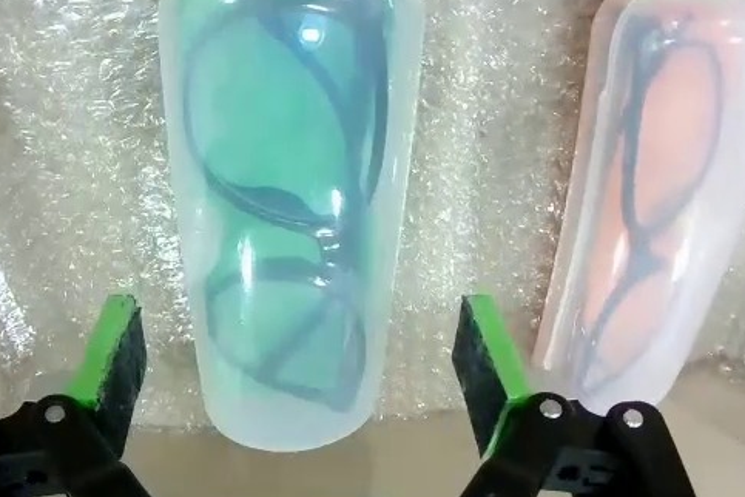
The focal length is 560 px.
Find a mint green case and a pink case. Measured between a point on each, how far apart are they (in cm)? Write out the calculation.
Mint green case: at (284, 196), depth ~ 14.3 cm
Pink case: at (660, 189), depth ~ 14.4 cm
Offset in the image plane ~ 11.2 cm
Depth offset = 14.4 - 14.3 = 0.1 cm
Total distance = sqrt(offset in the image plane**2 + depth offset**2) = sqrt(11.2**2 + 0.1**2) = 11.2 cm
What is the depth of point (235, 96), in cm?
13.2
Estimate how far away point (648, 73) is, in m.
0.129
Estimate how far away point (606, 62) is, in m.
0.129
